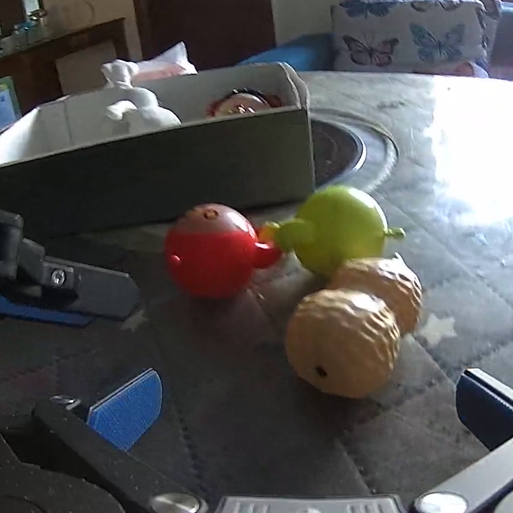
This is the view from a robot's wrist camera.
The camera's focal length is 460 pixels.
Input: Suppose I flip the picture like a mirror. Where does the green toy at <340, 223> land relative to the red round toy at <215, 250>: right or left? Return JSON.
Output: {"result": "left"}
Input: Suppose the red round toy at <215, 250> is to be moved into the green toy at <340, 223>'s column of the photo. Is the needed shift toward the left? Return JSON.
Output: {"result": "no"}
